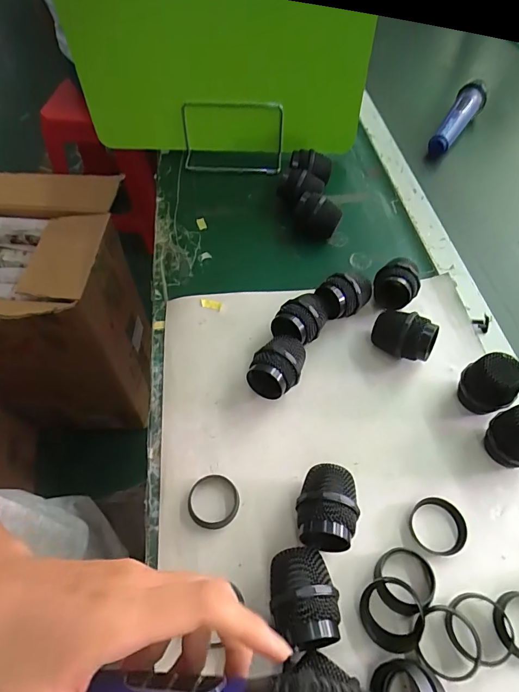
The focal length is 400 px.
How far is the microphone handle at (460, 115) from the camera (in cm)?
66.1
